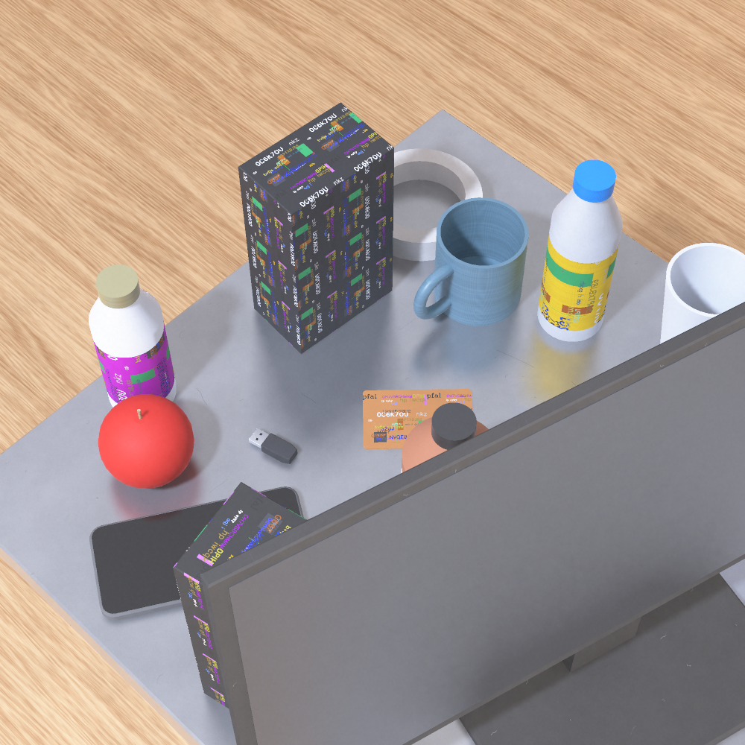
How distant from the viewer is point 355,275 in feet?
3.888

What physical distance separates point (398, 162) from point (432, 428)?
365 mm

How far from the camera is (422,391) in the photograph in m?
1.188

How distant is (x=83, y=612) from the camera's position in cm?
108.3

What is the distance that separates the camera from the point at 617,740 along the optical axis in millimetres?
1017

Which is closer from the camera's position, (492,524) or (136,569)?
(492,524)

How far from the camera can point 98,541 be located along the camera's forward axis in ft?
3.626

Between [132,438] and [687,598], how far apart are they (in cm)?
41.5

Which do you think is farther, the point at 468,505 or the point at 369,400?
the point at 369,400

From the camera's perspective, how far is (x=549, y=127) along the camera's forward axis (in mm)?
2329

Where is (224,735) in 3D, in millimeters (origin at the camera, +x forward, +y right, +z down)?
(1030, -101, 249)

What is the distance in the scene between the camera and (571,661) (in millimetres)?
1032

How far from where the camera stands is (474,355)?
1.208 metres

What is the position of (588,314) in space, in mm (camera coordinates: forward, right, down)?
(1187, 171, -46)

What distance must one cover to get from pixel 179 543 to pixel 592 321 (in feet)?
1.216

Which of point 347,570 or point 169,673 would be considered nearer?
point 347,570

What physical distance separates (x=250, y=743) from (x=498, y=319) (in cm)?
51.1
